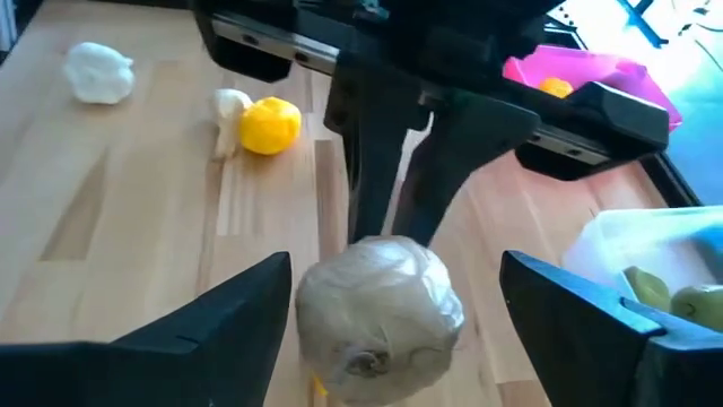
vector from the fingertips to the off-white garlic bulb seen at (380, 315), camera axes (x forward, y left, z up), in centimetres?

(-2.4, 0.8, -0.7)

The camera defines the axes x forward, y left, z up. What's the position of the yellow lemon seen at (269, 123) relative to it in centimetres?

(33.9, 9.1, 7.5)

